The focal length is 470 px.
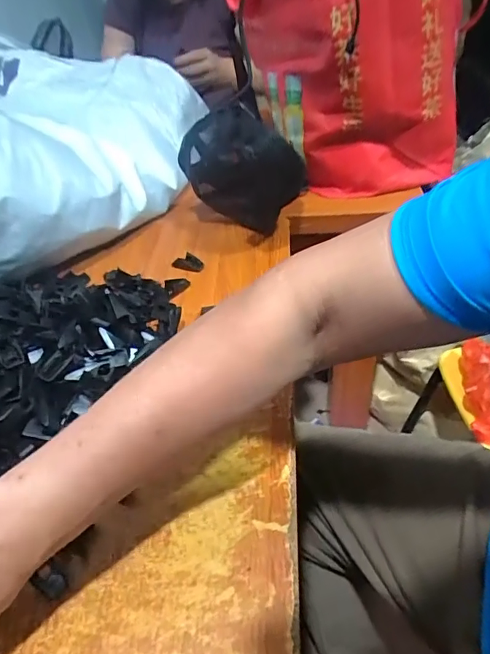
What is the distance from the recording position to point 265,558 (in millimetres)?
331

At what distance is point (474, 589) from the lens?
0.405 m

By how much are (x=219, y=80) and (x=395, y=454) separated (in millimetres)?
969

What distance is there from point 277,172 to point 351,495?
1.240ft

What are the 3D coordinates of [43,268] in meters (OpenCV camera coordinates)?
(-0.244, -0.071, 0.575)

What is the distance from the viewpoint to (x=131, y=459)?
0.283 metres

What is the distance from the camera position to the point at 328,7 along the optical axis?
60.1 centimetres

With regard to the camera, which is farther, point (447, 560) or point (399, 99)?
point (399, 99)

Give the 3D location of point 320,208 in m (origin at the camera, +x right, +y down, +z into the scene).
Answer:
(0.111, -0.174, 0.699)

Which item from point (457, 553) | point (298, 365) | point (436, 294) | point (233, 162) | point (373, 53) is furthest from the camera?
point (373, 53)

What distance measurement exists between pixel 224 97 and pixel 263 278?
1.062 metres

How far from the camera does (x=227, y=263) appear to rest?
0.613 m

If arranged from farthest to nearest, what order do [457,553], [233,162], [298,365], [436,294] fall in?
[233,162], [457,553], [298,365], [436,294]

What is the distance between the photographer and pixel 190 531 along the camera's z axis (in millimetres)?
350

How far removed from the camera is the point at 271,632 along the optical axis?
29.8cm

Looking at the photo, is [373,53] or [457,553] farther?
[373,53]

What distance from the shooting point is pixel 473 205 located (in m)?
0.240

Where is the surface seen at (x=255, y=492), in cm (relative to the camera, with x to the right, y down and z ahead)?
(0.8, 12.8, 36.8)

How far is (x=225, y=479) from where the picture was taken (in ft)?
1.250

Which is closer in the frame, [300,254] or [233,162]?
[300,254]

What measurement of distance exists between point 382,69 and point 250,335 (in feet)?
1.594

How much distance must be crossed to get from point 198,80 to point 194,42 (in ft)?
1.925

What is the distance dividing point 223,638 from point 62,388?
229 mm
